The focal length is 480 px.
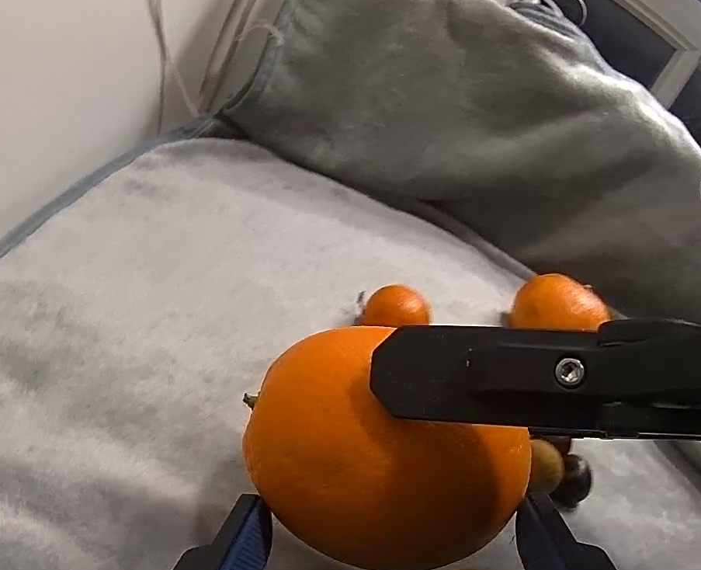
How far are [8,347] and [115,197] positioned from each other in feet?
0.430

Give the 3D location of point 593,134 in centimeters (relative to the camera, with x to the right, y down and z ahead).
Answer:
(19.5, -13.4, 34.7)

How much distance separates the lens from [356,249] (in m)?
0.315

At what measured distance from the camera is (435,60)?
34.8 centimetres

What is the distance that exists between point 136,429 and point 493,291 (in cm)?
27.9

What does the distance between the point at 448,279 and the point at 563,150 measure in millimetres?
152

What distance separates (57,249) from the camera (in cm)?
20.0

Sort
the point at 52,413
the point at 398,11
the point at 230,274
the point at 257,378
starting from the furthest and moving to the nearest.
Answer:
the point at 398,11 > the point at 230,274 > the point at 257,378 > the point at 52,413

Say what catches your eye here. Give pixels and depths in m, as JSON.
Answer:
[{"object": "grey cushion", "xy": [443, 109], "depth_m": 0.362}, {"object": "pale grey plush blanket", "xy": [39, 404], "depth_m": 0.133}]

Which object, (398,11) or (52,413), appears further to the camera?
(398,11)

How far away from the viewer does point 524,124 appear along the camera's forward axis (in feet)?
1.164

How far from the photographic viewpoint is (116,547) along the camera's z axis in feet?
0.352

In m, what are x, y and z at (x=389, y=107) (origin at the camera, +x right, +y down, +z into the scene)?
(0.028, -0.145, 0.369)

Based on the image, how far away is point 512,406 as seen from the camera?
0.078 m

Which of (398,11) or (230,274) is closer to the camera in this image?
(230,274)

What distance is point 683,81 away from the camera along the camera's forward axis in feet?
2.997

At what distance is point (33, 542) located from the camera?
0.315ft

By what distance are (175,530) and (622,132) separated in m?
0.414
